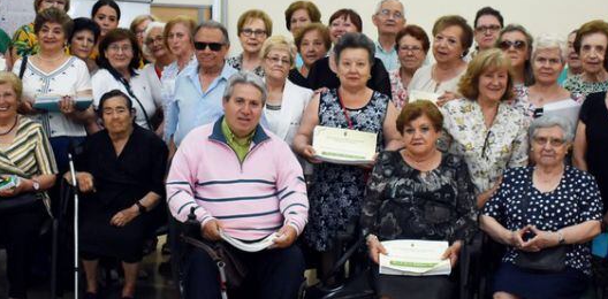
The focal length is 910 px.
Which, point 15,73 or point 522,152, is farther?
point 15,73

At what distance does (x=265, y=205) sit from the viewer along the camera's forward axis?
3.99 m

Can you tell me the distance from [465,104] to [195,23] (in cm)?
191

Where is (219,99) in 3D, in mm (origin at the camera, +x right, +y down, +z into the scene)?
(-449, -266, 4851)

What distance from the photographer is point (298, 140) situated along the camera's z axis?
4413 mm

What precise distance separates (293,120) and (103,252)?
120 cm

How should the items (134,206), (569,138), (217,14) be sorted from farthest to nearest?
(217,14), (134,206), (569,138)

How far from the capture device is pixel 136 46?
530cm

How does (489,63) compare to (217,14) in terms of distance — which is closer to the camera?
(489,63)

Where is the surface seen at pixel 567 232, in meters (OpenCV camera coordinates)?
(1.11, 0.35, 3.80)

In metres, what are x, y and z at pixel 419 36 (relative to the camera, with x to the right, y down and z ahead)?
(0.63, -0.61, 4.92)

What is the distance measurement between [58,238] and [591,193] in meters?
2.62

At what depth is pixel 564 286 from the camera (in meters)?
3.80

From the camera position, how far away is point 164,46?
5.73m

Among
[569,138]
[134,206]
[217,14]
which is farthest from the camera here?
[217,14]

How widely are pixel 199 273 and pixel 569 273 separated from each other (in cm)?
156

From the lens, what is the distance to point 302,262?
12.5 ft

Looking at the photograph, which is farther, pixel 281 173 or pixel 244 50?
pixel 244 50

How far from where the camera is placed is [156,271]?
5.76m

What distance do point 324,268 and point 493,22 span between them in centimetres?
191

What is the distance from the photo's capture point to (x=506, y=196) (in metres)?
3.95

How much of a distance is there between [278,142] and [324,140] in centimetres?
22

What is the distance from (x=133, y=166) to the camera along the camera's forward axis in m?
4.77
